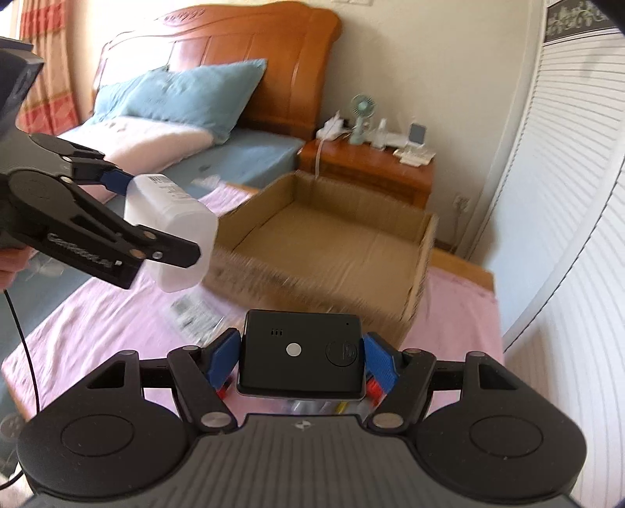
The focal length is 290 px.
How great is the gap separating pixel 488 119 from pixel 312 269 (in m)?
1.131

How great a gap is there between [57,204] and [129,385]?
0.288 feet

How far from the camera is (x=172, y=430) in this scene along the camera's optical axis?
50 mm

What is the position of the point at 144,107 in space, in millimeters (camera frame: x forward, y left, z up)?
(982, 685, 698)

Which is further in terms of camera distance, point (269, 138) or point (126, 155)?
point (269, 138)

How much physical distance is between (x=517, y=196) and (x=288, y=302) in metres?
0.993

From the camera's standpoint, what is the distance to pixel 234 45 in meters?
1.008

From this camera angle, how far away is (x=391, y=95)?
3.400ft

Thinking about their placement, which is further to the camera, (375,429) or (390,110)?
(390,110)

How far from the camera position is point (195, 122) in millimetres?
935

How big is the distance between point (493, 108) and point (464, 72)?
191 mm

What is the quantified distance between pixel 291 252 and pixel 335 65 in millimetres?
1075

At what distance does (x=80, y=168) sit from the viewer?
14.7 cm

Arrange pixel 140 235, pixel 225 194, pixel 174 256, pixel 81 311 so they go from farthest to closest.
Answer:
pixel 225 194
pixel 81 311
pixel 174 256
pixel 140 235

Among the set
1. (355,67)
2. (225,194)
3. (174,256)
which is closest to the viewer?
(174,256)

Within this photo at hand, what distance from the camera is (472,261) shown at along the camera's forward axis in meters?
1.182

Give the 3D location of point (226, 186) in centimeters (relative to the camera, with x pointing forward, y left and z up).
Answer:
(56.9, 15.7, 16.7)

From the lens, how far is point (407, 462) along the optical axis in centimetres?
4.3

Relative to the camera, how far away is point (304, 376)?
0.119 metres

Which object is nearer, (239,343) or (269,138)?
(239,343)

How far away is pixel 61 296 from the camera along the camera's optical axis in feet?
1.345

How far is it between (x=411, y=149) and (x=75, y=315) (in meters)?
1.117

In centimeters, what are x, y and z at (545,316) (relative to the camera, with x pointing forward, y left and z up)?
(44.1, -50.4, -10.0)
